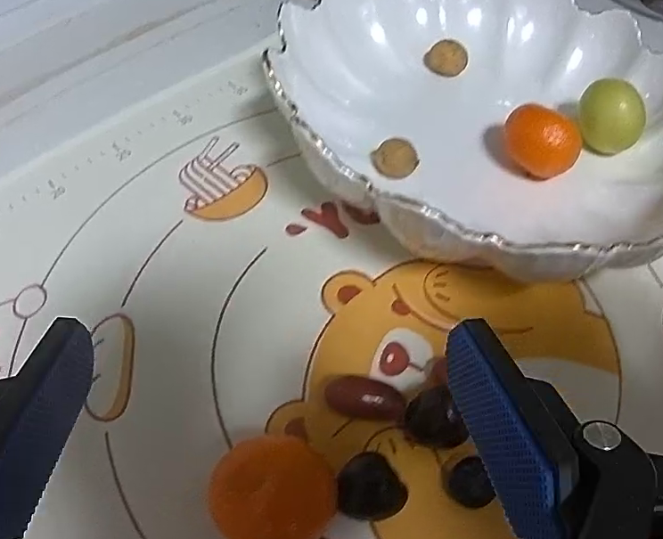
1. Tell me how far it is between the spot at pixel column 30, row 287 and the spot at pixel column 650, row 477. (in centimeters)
Estimated: 27.8 cm.
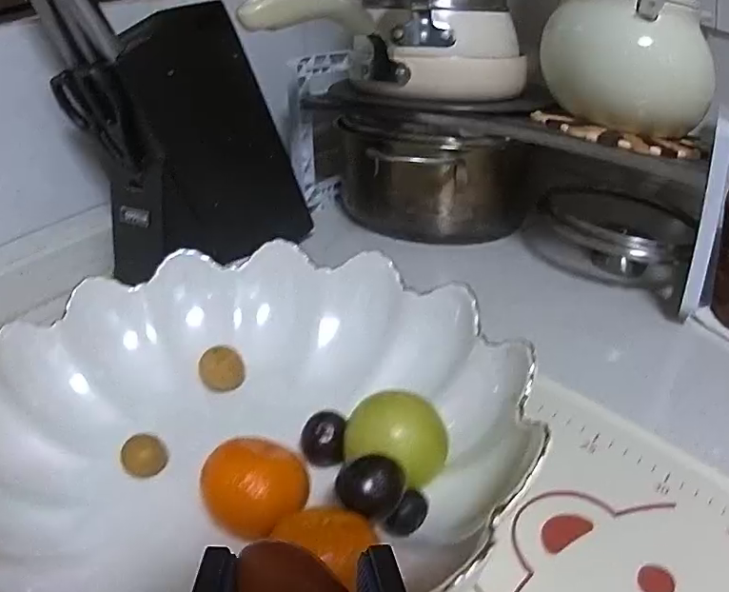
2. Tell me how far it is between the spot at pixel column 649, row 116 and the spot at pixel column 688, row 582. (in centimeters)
Estimated: 35.7 cm.
